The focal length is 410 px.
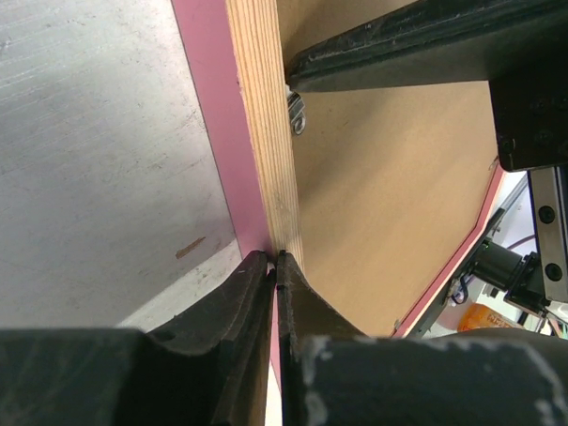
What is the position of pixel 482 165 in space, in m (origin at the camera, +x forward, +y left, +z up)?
(0.385, -0.189, 0.045)

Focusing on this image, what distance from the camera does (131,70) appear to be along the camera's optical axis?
96 millimetres

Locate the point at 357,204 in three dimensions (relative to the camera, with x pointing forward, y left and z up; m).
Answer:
(0.208, -0.037, 0.005)

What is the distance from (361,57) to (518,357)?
0.301ft

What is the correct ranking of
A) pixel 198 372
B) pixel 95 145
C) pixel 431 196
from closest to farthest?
pixel 198 372 < pixel 95 145 < pixel 431 196

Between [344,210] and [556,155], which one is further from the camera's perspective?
[344,210]

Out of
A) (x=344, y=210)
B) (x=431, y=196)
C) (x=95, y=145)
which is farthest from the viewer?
(x=431, y=196)

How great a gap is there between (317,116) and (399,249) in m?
0.175

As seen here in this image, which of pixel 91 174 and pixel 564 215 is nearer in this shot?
pixel 91 174

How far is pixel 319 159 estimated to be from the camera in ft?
0.532

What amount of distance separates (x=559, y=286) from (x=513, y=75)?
7.4 centimetres

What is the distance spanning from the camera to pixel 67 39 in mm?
83

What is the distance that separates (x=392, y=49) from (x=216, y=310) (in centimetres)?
7.8

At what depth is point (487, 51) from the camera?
109 mm

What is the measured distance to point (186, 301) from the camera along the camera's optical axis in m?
0.152

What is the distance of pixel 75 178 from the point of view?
0.320 feet

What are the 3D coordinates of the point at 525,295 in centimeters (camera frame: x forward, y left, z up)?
(57.4, -34.4, -11.7)

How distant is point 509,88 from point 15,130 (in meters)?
0.145

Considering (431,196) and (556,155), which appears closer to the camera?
(556,155)

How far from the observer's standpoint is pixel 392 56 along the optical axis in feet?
0.345

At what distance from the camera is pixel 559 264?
0.138 meters

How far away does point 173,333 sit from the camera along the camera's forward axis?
0.243 ft

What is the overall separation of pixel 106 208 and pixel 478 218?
1.544 feet
